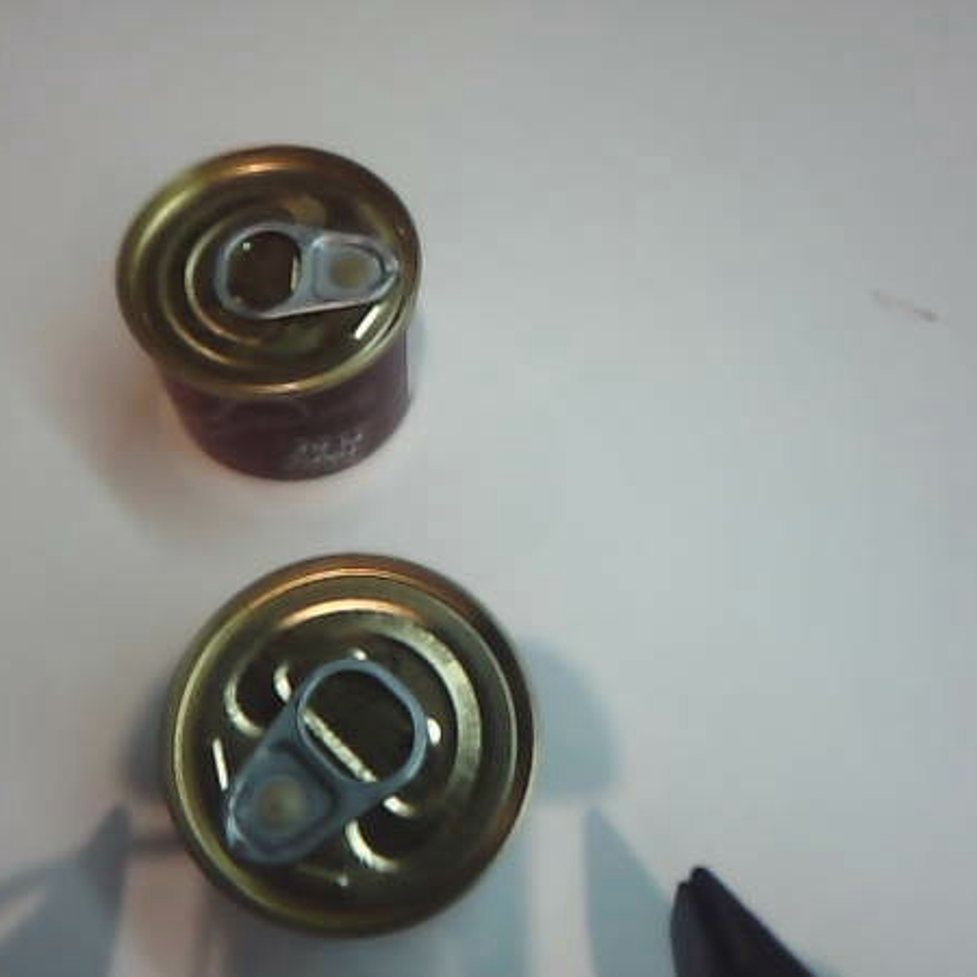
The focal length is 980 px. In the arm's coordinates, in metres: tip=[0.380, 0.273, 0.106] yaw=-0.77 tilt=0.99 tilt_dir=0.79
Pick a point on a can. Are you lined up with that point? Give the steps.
Can: at (270, 265)
Spot straight below the gripper: (333, 926)
Gap right in the picture ≈ -0.017 m
Gap up in the picture ≈ 0.111 m
Picture right, in the arm's axes = (cos(yaw), sin(yaw)) = (cos(-0.77), sin(-0.77)) = (0.718, -0.696)
Picture up, in the arm's axes = (-sin(yaw), cos(yaw)) = (0.696, 0.718)
Move = gap right × picture right + gap up × picture up = -0.017 × (0.718, -0.696) + 0.111 × (0.696, 0.718) = (0.065, 0.092) m
Goal = tip + move = (0.380, 0.273) + (0.065, 0.092) = (0.445, 0.365) m
Distance to move = √(0.065² + 0.092²) = 0.113 m
Lined up (within 0.02 m)? 0.113 ≥ 0.02, so no
